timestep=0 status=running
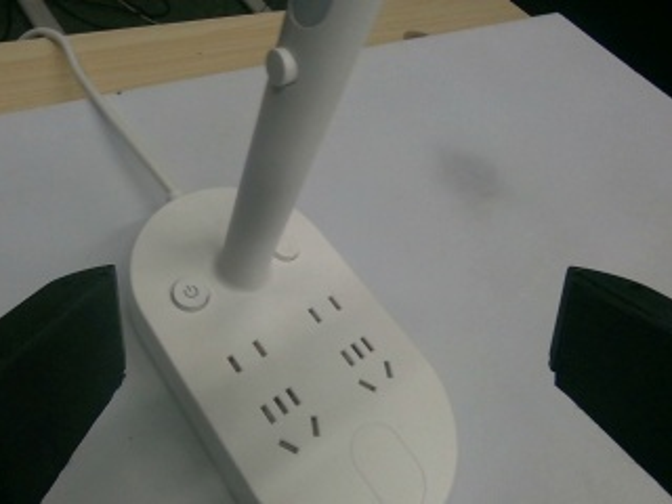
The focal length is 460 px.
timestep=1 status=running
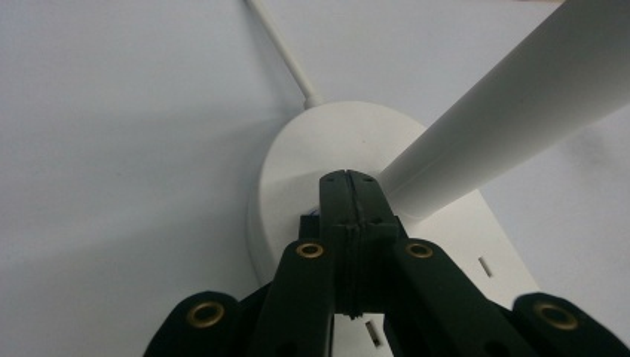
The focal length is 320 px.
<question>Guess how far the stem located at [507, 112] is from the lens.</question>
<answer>Measured from the camera, the stem located at [507, 112] is 67 millimetres away.</answer>
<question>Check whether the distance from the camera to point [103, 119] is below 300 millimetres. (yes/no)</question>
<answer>Yes.</answer>
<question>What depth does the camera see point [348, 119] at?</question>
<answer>The z-distance from the camera to point [348, 119] is 137 millimetres.</answer>
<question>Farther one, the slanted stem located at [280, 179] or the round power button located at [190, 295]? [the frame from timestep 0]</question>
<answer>Comparing the slanted stem located at [280, 179] with the round power button located at [190, 295], the object at greater depth is the round power button.</answer>
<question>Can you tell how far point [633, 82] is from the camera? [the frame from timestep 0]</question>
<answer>From where the picture was taken, point [633, 82] is about 558 millimetres away.</answer>
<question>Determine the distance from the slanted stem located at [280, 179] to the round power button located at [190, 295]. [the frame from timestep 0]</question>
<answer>Taking depth into account, the slanted stem located at [280, 179] and the round power button located at [190, 295] are 73 millimetres apart.</answer>
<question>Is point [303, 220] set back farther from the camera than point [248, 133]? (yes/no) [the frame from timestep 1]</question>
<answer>No.</answer>
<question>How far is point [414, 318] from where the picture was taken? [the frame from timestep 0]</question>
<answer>Measured from the camera, point [414, 318] is 269 millimetres away.</answer>
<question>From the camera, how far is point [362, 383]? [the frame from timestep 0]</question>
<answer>Seen from the camera, point [362, 383] lies at a depth of 198 millimetres.</answer>
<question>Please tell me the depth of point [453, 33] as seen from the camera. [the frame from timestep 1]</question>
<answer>The scene depth at point [453, 33] is 255 millimetres.</answer>
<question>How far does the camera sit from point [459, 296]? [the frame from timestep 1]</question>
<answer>Seen from the camera, point [459, 296] lies at a depth of 56 millimetres.</answer>
